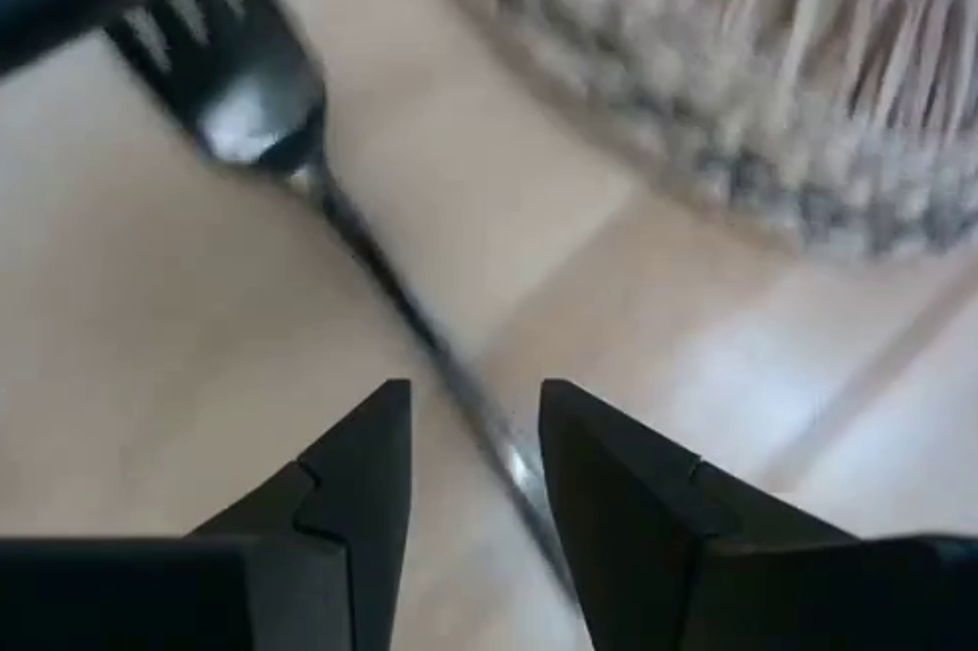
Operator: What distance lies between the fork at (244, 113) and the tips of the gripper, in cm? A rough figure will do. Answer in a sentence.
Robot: The distance separating the fork at (244, 113) from the fingertips is 7 cm.
